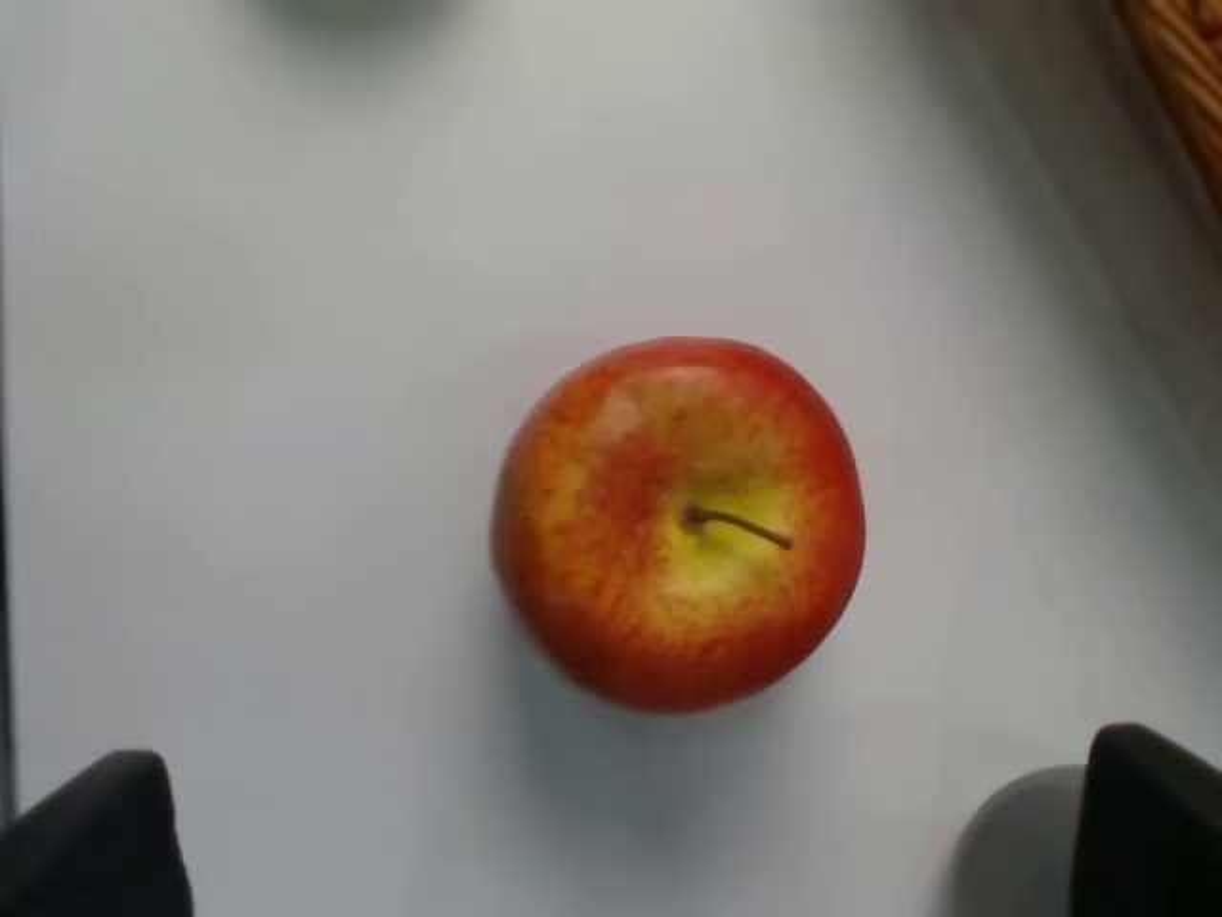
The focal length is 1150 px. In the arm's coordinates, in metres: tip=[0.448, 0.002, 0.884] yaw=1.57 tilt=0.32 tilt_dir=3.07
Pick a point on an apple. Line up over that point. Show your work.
Apple: at (680, 514)
Going straight down, the gripper lands at: (617, 589)
Error right in the picture ≈ 0.013 m
Error up in the picture ≈ 0.013 m
Picture right, in the arm's axes = (cos(yaw), sin(yaw)) = (cos(1.57), sin(1.57)) = (0.001, 1.000)
Picture up, in the arm's axes = (-sin(yaw), cos(yaw)) = (-1.000, 0.001)
Move = error right · picture right + error up · picture up = 0.013 · (0.001, 1.000) + 0.013 · (-1.000, 0.001) = (-0.013, 0.013) m
New position = tip + move = (0.448, 0.002) + (-0.013, 0.013) = (0.435, 0.015) m
Distance to move = √((-0.013)² + 0.013²) = 0.018 m
Lined up already (within 0.02 m)? 0.018 < 0.02, so yes
